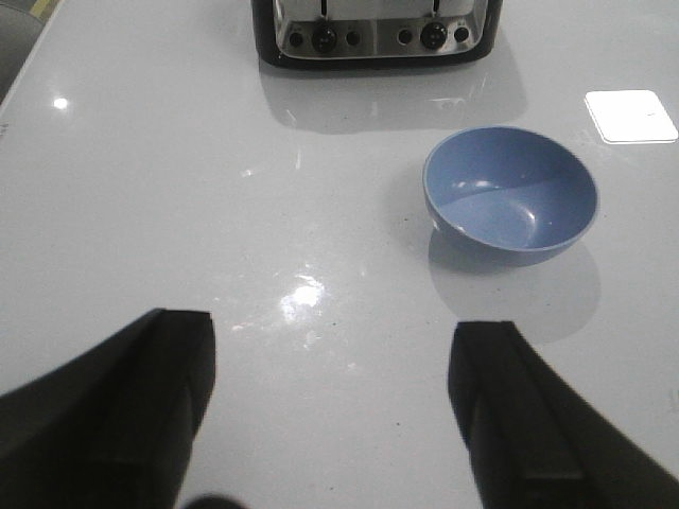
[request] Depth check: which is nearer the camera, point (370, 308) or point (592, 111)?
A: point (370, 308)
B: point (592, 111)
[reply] A
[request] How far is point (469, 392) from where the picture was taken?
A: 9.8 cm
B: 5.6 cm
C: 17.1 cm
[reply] A
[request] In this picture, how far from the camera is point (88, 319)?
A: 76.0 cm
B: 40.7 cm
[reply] B
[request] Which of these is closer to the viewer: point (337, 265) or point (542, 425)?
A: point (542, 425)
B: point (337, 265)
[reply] A
